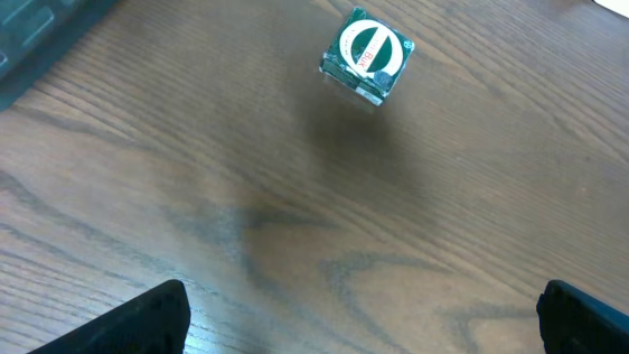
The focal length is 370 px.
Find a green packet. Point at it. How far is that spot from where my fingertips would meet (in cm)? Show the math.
Where the fingertips would meet: at (357, 303), depth ≈ 9.5 cm
Green packet: at (366, 55), depth ≈ 30.0 cm
Forward = object depth - fingertip depth = 30.0 - 9.5 = 20.5 cm
Right of the fingertips ≈ 0.5 cm
Down from the fingertips ≈ -13.2 cm
Total distance = √(forward² + right² + down²) = √(20.5² + 0.5² + (-13.2)²) = 24.4 cm
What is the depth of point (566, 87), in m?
0.39
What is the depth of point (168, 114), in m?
0.27
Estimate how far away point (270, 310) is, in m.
0.26
